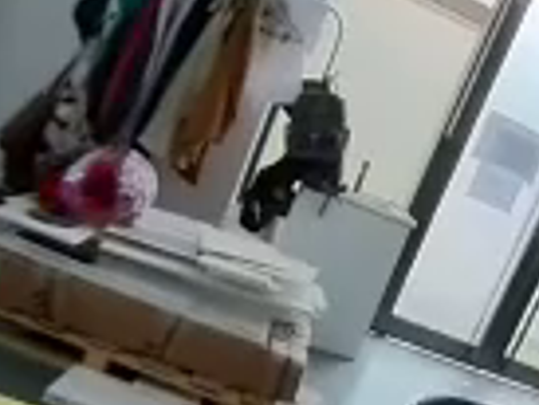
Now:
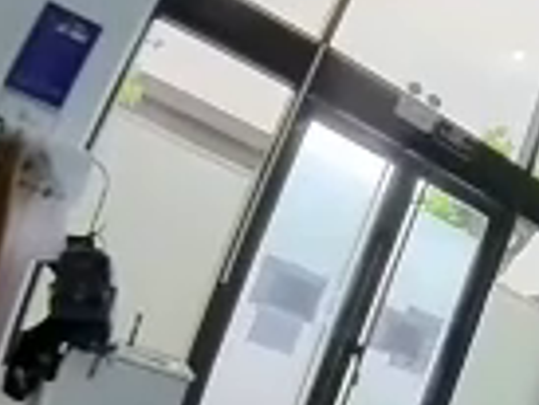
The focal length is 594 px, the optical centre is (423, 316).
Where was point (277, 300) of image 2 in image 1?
[498, 158]
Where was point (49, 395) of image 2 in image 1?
[281, 230]
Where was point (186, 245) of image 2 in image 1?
[412, 98]
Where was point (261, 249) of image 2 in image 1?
[486, 106]
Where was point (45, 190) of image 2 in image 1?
[283, 36]
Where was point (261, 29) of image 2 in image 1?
out of view
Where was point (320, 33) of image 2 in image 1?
out of view
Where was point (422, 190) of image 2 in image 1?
out of view
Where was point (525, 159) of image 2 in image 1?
out of view
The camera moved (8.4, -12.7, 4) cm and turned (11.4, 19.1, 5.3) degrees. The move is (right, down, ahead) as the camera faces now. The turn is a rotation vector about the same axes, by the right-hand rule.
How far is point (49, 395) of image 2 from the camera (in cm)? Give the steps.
In image 1: (281, 230)
Lens distortion: too large to triangulate
Depth ≈ 227.5 cm
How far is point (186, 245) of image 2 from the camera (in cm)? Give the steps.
In image 1: (412, 98)
Lens distortion: too large to triangulate
Depth ≈ 306.5 cm
